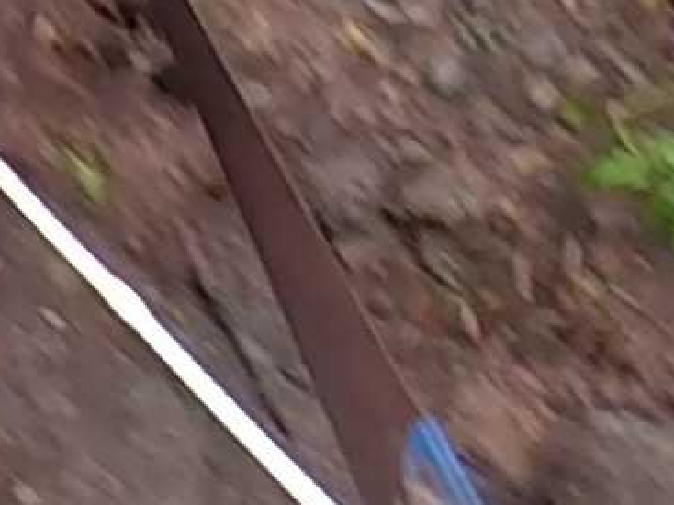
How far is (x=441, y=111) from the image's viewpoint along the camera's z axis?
4.669ft

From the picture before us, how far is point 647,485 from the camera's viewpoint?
4.050 ft

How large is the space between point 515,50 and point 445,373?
1.256ft

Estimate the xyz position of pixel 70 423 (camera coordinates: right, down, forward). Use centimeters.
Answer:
(-32.0, 20.5, 157.8)

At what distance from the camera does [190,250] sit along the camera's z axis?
4.912 ft

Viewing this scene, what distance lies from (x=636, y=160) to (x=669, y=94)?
143mm

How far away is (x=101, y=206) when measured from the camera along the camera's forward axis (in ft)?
4.991

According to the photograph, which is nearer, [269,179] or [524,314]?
[269,179]

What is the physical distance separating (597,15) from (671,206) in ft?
0.759

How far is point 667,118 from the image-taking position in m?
1.372

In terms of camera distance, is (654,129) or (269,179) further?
(654,129)

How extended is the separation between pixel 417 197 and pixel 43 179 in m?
0.441

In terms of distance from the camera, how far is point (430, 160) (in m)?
1.422

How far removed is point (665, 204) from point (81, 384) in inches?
28.45

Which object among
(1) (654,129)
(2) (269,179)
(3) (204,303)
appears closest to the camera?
(2) (269,179)

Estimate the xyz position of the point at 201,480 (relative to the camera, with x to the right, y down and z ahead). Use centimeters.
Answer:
(-15.7, 26.3, 151.7)

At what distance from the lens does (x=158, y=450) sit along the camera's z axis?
1550 millimetres

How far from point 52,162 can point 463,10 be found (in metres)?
0.500

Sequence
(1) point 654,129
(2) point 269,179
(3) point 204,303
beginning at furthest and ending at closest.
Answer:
1. (3) point 204,303
2. (1) point 654,129
3. (2) point 269,179

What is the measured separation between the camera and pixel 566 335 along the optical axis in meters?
1.440

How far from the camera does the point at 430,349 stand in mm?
1537

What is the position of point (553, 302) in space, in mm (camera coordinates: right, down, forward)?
(235, 54, 1438)

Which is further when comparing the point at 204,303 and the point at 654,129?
the point at 204,303
